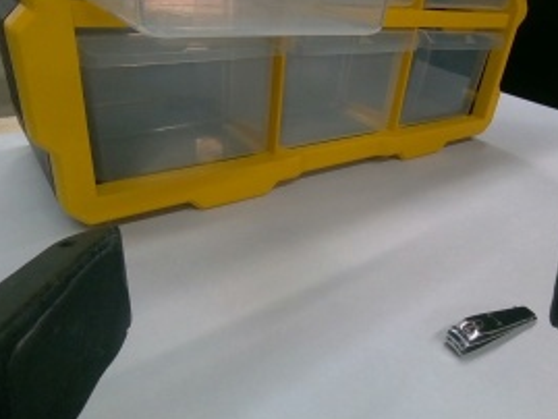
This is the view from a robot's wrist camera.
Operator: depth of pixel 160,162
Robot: 0.277 m or so.
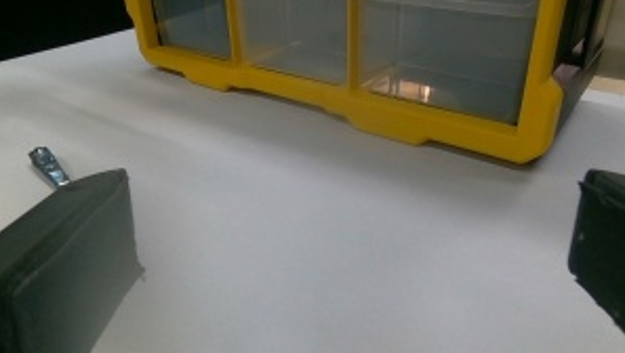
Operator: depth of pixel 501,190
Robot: 0.261 m or so.
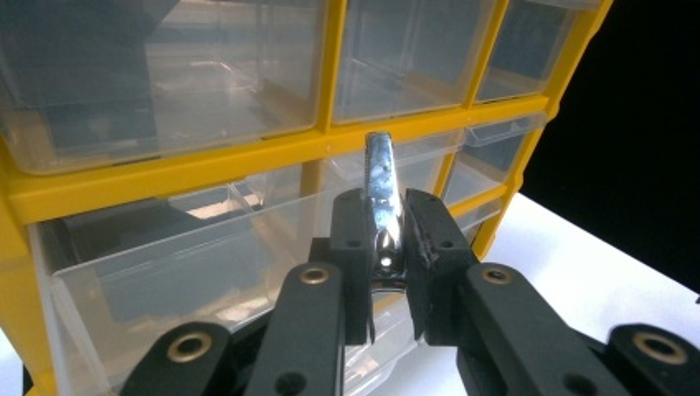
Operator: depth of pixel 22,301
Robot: 0.121 m or so.
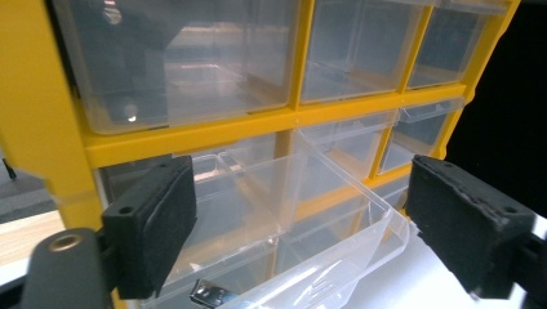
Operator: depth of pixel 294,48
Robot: 0.167 m or so.
